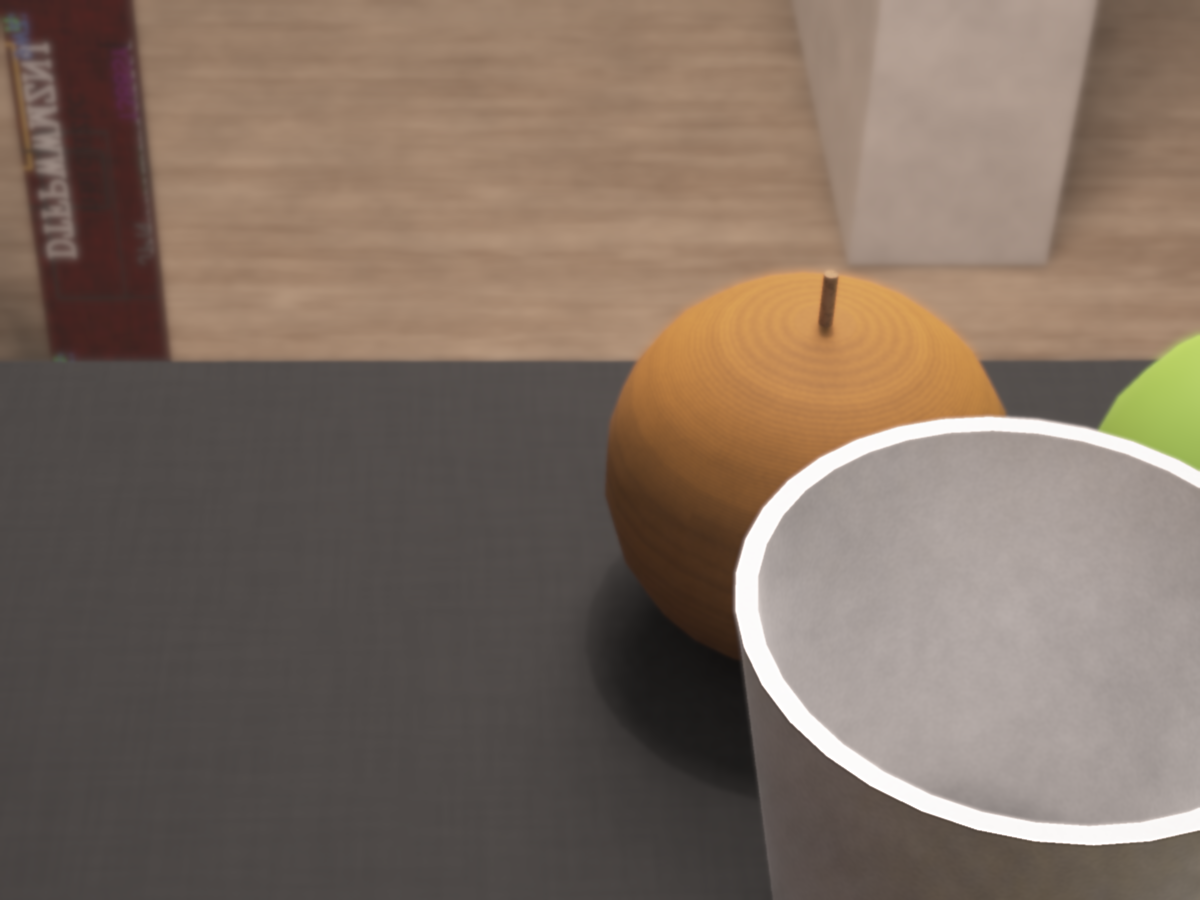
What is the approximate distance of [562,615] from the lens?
435mm

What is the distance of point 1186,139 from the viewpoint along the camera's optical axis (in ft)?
6.668

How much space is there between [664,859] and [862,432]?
3.07 inches

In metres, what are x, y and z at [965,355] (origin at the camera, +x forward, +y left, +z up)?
(0.405, -0.062, 0.016)

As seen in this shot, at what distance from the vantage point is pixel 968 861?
0.305 meters

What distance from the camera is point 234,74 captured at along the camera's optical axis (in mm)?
2059

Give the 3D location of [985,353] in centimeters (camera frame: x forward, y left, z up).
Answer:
(179.4, -29.2, 7.3)

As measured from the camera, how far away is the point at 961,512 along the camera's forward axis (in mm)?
366

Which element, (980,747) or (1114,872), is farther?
(980,747)

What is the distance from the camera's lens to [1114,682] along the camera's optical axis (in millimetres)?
373

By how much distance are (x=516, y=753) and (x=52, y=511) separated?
0.108 meters

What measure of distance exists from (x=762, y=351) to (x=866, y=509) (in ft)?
0.143

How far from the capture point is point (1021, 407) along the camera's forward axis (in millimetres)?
486

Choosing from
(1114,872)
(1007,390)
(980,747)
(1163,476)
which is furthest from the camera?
(1007,390)

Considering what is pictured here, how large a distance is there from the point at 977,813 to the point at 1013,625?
3.15 inches

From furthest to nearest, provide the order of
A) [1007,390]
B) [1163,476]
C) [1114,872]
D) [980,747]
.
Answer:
[1007,390]
[980,747]
[1163,476]
[1114,872]

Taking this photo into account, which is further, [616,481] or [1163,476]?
[616,481]

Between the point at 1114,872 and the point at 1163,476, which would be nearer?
the point at 1114,872

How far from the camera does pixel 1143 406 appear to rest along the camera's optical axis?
39.2 cm

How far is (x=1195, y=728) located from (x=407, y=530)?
15.9cm

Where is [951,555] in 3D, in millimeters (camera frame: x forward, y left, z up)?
(370, -55, -16)

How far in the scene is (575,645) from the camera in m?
0.429
